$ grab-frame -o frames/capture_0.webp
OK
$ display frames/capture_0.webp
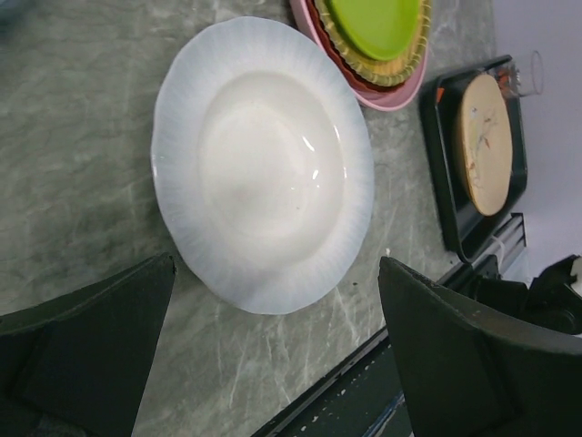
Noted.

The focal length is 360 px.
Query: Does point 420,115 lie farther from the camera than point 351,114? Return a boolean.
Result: true
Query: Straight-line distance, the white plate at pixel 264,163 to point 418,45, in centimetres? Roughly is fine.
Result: approximately 23 centimetres
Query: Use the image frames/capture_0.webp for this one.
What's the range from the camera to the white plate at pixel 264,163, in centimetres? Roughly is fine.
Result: approximately 25 centimetres
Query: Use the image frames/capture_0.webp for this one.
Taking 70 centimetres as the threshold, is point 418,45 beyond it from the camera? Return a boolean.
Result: false
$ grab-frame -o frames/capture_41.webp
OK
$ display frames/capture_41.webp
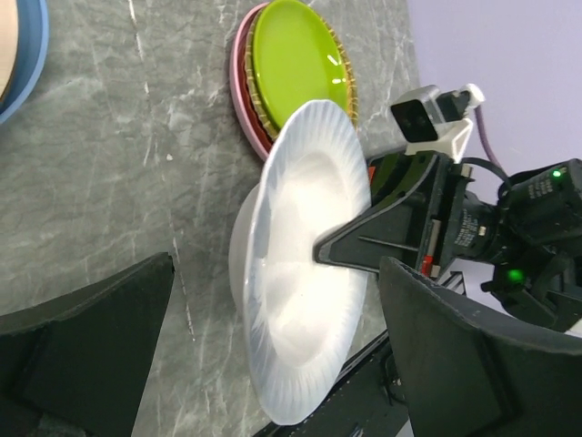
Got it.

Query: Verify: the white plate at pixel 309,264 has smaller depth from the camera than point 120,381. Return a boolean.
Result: false
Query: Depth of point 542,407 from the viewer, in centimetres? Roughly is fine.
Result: approximately 6 centimetres
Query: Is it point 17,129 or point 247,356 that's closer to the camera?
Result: point 247,356
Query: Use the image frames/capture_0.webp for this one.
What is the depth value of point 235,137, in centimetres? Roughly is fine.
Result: approximately 24 centimetres
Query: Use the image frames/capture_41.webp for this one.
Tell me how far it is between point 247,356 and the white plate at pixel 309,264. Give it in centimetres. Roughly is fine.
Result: approximately 12 centimetres
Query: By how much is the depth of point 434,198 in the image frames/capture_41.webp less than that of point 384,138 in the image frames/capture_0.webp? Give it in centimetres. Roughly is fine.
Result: 10 centimetres
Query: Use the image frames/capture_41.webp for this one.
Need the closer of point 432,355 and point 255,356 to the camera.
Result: point 432,355
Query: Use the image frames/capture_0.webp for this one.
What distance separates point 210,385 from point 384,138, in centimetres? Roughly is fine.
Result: approximately 28 centimetres
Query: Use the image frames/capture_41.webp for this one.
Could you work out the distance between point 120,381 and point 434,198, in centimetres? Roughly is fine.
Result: approximately 24 centimetres
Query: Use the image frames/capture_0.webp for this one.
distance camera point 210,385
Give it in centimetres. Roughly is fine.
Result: approximately 23 centimetres
